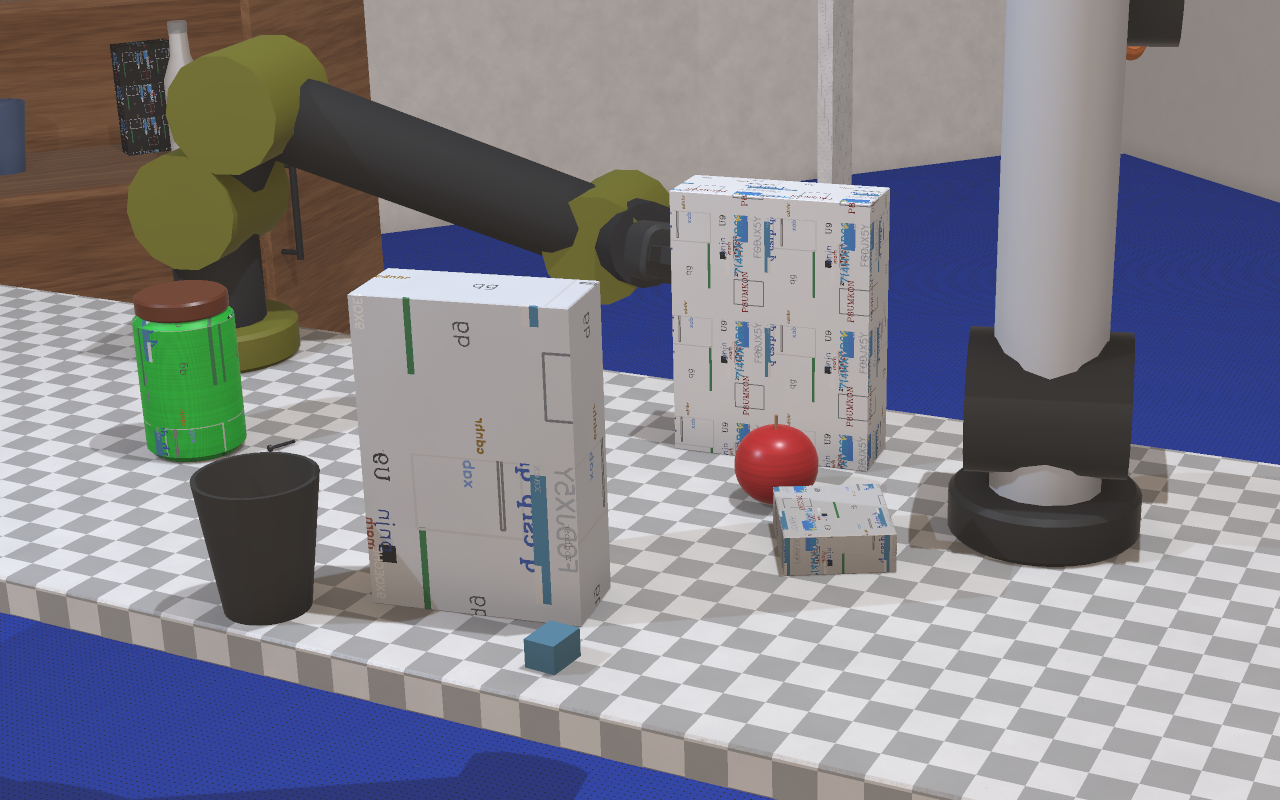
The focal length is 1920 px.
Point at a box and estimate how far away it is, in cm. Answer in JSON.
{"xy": [780, 314], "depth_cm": 146.4}
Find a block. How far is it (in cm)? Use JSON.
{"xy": [552, 647], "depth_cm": 117.5}
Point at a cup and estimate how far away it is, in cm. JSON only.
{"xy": [260, 533], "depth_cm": 122.6}
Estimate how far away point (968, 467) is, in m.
1.330
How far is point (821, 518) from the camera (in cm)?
132.5
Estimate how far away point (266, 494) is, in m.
1.296
